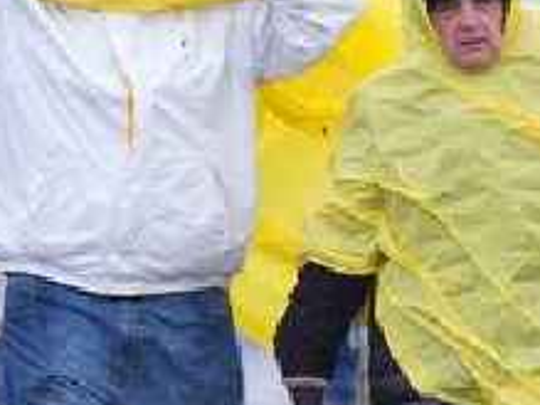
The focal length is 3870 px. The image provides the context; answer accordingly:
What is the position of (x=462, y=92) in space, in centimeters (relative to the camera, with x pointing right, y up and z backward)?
(39, 22, -786)

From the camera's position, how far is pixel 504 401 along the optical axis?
306 inches

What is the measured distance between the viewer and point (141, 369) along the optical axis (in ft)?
26.7

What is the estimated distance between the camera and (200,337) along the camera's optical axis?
8.20 m

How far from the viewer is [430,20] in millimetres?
7850

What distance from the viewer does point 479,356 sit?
7.80 metres

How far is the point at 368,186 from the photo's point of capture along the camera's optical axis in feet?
26.1

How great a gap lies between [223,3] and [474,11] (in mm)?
782

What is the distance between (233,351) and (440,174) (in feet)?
2.40

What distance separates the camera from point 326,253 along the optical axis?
26.3 ft

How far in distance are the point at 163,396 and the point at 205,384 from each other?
10cm

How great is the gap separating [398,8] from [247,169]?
0.79m

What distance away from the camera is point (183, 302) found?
817 cm

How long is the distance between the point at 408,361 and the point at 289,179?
1385 mm

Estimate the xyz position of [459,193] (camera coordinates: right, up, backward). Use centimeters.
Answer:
(38, 2, -783)

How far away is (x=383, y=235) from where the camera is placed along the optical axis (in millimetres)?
7972

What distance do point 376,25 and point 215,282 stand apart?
99 cm

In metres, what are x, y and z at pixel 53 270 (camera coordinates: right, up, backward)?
(-0.46, -0.14, -8.13)
